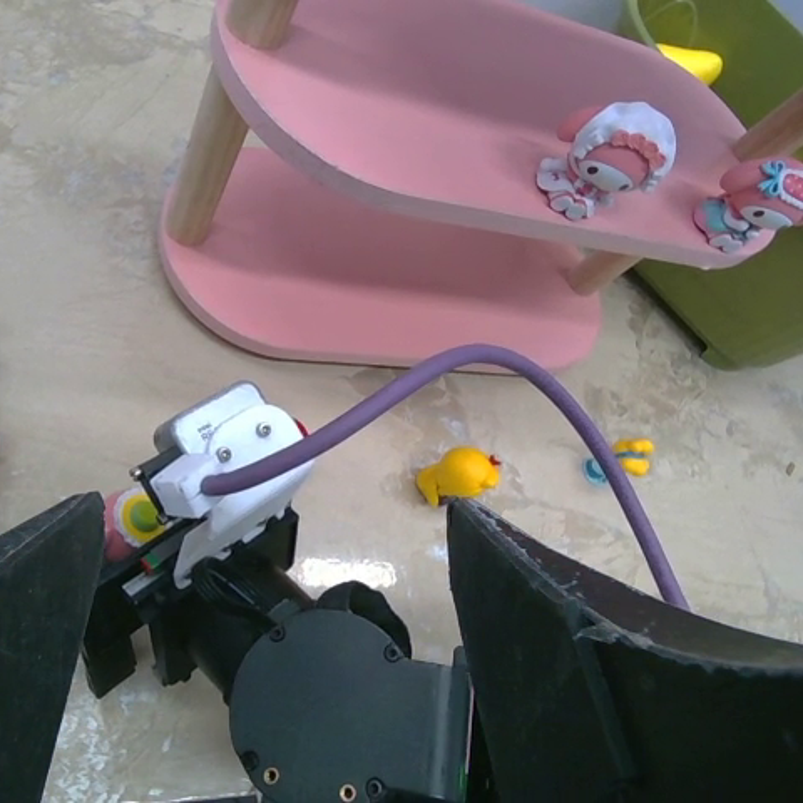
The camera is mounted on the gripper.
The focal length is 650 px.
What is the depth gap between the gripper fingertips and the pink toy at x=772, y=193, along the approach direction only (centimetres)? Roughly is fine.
23 centimetres.

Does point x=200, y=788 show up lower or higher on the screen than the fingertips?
Lower.

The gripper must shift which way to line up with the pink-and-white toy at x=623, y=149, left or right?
Right.

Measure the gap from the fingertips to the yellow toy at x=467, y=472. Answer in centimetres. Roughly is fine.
31 centimetres.

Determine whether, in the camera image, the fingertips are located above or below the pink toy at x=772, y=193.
Below.

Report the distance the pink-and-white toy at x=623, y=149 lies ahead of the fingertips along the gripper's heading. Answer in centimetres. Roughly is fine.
21 centimetres.

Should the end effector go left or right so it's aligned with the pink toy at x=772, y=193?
Right.

